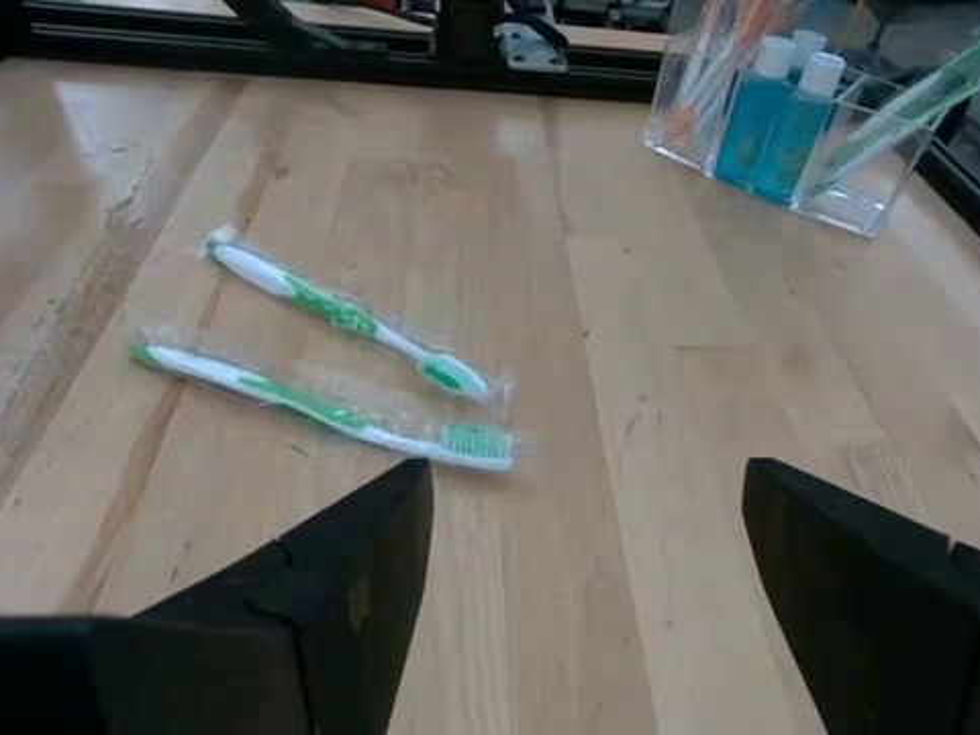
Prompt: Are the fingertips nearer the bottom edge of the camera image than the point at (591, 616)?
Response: no

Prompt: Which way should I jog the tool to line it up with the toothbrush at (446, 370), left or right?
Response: left

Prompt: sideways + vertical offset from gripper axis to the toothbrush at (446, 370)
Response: 46 mm to the left / 49 mm down

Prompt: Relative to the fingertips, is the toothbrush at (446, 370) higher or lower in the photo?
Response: higher

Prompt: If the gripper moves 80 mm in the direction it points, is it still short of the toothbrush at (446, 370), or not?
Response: yes

